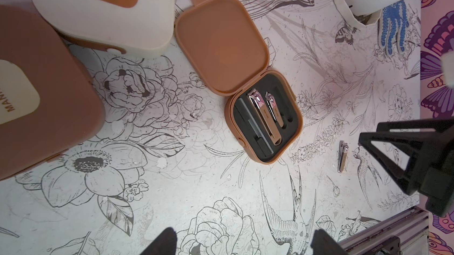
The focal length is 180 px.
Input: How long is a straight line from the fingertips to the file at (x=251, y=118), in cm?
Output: 17 cm
